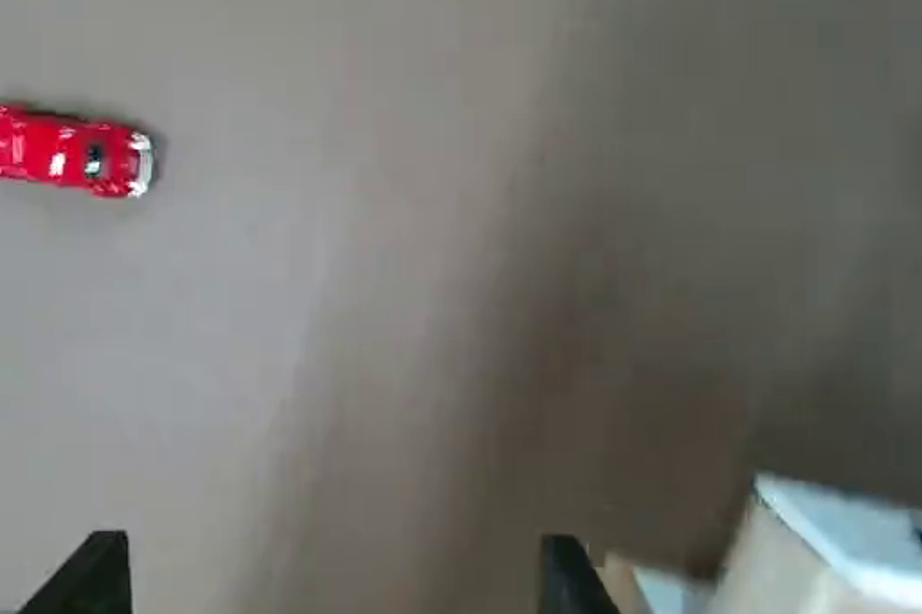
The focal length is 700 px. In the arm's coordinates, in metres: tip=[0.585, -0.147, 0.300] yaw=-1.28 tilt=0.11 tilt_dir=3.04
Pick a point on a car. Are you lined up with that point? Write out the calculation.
Car: pixel (62, 150)
Going straight down, the gripper lands at: (390, 292)
Error right in the image ≈ -0.187 m
Error up in the image ≈ 0.089 m
Image right, in the arm's axes = (cos(yaw), sin(yaw)) = (cos(-1.28), sin(-1.28)) = (0.287, -0.958)
Image up, in the arm's axes = (-sin(yaw), cos(yaw)) = (0.958, 0.287)
Move = error right × image right + error up × image up = -0.187 × (0.287, -0.958) + 0.089 × (0.958, 0.287) = (0.032, 0.205) m
Goal = tip + move = (0.585, -0.147) + (0.032, 0.205) = (0.617, 0.058) m
Length of the move = √(0.032² + 0.205²) = 0.207 m
Lined up (within 0.02 m)? 0.207 ≥ 0.02, so no
